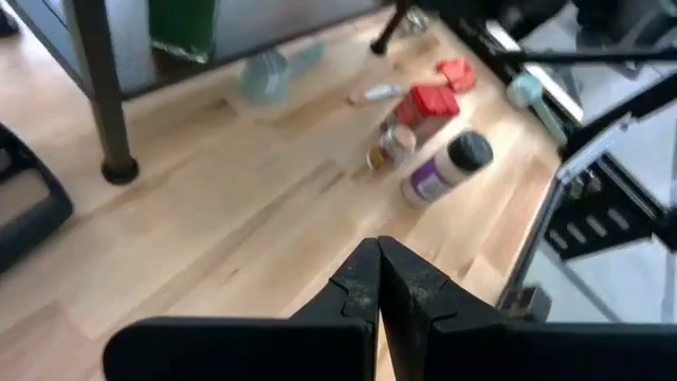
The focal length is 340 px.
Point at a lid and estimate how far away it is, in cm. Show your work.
Location: (469, 149)
Opposite edges: (457, 136), (483, 166)
Size in the image = sqrt((483 - 457)**2 + (166 - 136)**2) = 40 px
Physical size ~ 4.0 cm
Depth = focal length * physical size / size in the image = 340 * 4.0 / 40 = 34.0 cm
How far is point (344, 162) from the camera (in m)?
0.422
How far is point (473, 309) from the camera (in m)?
0.061
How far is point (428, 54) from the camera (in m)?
0.608
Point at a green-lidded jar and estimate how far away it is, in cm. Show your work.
Location: (182, 19)
Opposite edges: (149, 31), (215, 31)
Size in the image = 215 - 149 = 66 px
Physical size ~ 4.7 cm
Depth = focal length * physical size / size in the image = 340 * 4.7 / 66 = 24.2 cm
